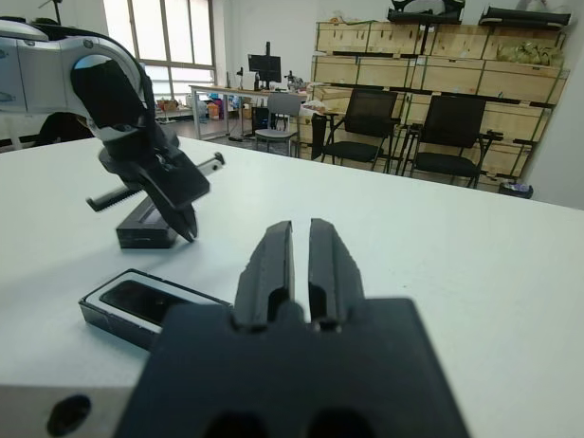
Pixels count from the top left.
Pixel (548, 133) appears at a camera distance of 7.1 feet.
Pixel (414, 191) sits 1.9 feet from the camera.
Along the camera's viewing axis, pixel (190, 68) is 15.5 feet out.
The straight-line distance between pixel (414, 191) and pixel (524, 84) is 8.1 feet.
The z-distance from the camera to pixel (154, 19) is 13.3 feet.
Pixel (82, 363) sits 0.6 feet from the camera.
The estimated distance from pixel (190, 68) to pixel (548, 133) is 15.7 feet.
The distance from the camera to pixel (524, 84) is 7.2 feet.
